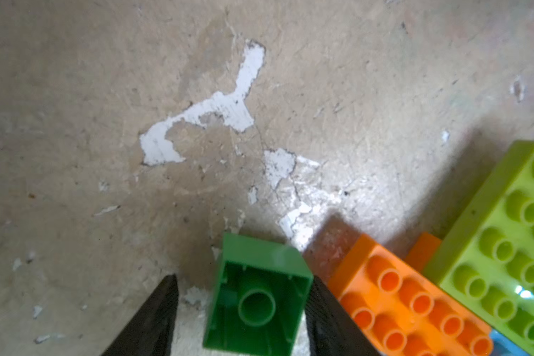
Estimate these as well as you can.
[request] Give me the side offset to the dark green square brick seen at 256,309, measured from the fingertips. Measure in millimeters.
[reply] 5 mm right.
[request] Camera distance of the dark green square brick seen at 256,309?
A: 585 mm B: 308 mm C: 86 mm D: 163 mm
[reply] C: 86 mm
